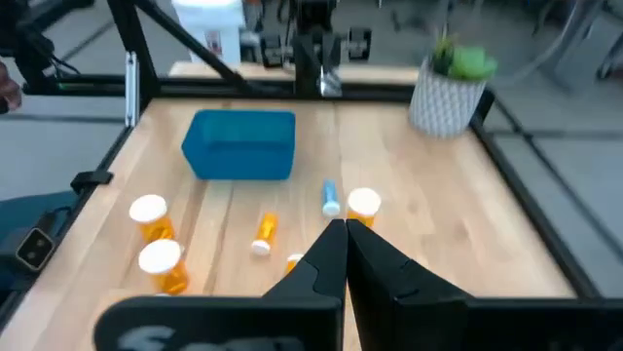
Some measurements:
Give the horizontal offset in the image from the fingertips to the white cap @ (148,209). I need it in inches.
left: 9.0 inches

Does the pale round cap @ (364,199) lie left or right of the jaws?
right

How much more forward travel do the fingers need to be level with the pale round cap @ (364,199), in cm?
30.9 centimeters

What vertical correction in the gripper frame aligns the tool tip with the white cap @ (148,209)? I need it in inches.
down: 5.1 inches

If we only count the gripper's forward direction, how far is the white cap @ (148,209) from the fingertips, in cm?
27.9 centimeters

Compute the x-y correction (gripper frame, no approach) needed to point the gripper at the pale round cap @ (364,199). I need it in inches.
right: 2.4 inches / down: 5.1 inches

